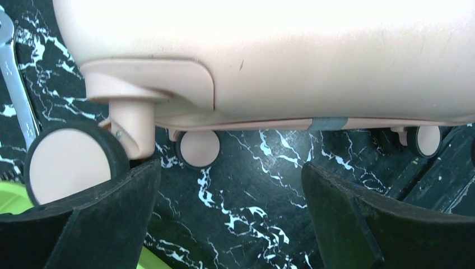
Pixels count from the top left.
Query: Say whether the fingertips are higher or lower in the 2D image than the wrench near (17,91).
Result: Lower.
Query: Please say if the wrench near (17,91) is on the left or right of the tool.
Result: Left!
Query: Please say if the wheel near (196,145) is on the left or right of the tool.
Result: Left!
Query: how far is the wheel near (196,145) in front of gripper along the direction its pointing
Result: Roughly 0.117 meters.
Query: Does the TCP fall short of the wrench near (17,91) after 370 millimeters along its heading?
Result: no
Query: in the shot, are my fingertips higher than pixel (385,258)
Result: Yes.
